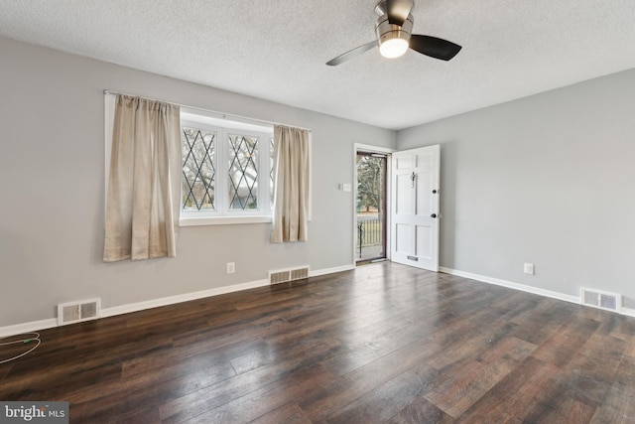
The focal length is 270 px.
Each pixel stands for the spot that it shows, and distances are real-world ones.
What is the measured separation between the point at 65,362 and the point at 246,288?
1845 millimetres

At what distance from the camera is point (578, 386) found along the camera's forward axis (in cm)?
169

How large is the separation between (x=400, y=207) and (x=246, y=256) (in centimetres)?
293

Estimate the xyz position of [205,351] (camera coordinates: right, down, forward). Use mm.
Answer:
(-880, 1095, 2090)

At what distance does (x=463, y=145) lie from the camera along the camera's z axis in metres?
4.13

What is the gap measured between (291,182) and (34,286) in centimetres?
281

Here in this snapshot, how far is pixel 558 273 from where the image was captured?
3.24 meters

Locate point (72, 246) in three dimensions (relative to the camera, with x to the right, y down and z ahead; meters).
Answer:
(-2.34, 0.33, 2.54)

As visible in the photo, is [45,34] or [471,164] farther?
[471,164]

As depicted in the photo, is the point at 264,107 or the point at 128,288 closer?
the point at 128,288

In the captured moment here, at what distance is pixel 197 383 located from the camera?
1708mm

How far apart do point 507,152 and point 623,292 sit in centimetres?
198

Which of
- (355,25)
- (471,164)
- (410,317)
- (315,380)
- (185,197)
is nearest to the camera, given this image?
(315,380)

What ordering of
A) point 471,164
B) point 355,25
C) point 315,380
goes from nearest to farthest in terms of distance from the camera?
1. point 315,380
2. point 355,25
3. point 471,164

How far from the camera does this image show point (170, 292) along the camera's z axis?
303 cm

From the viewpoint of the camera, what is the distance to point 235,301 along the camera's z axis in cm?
312

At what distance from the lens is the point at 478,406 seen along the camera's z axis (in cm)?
153

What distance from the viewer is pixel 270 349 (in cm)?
212

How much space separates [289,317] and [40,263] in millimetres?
2329

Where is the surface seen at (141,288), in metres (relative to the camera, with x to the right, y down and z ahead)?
(-1.91, 0.83, 2.87)

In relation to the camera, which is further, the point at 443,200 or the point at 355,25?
the point at 443,200

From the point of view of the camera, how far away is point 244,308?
292 cm

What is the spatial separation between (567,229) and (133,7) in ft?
15.8
